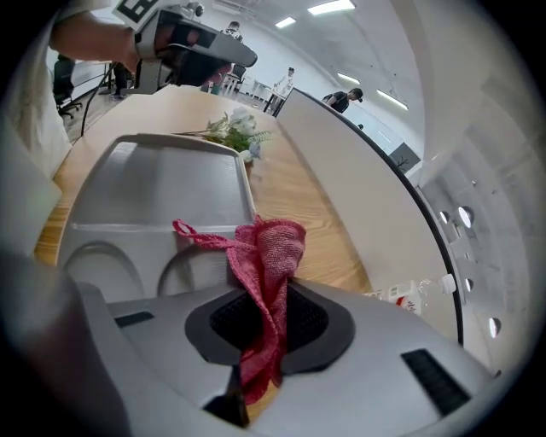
dist the surface at [163, 241] to the surface at [169, 252], in cm? Leave out the unit.
Answer: 1.0
How far away from the viewer does the surface at [250, 166] sit, in cm? Leave out the unit.
Answer: 34.0
Report the depth value at the surface at [171, 266]. Use cm. Leave out the unit.
Answer: 7.9
the camera and the surface at [215, 226] less than 6 centimetres apart? Reply YES or NO.
Answer: NO.
the depth at the surface at [169, 252], in cm? Leave out the unit.
Answer: 8.3
Which is closer to the camera if you compare the surface at [163, 241] and the surface at [363, 227]?
Answer: surface at [163, 241]
What's the camera's distance to the surface at [232, 218], in cm? Leave out the unit.
Answer: 13.4
Distance between the surface at [250, 166] and the surface at [171, 266] please
Use cm. Leave out the unit.
Answer: 31.5
